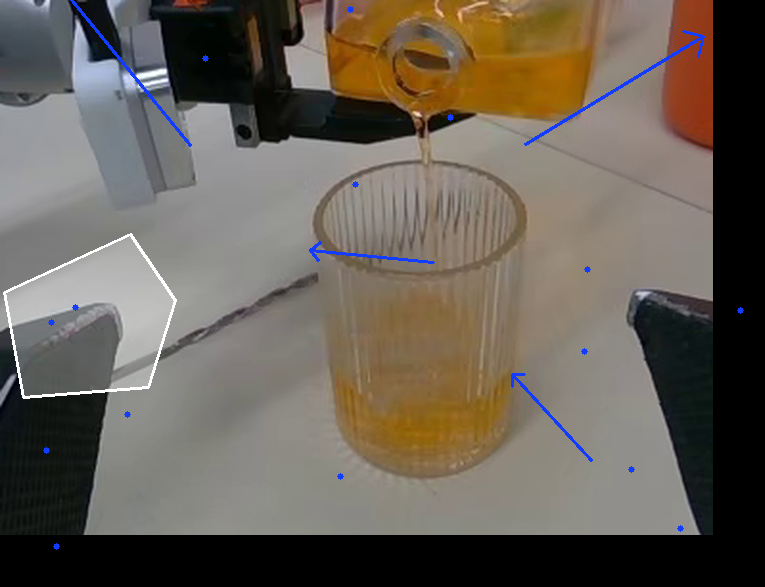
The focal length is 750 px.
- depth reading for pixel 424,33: 24.2 centimeters.
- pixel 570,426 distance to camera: 29.0 centimeters.
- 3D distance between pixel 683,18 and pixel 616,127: 7.8 centimeters.
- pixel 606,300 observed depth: 34.5 centimeters.
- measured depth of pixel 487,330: 24.2 centimeters.
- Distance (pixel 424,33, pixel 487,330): 9.7 centimeters.
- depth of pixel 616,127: 47.2 centimeters.
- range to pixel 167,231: 40.7 centimeters.
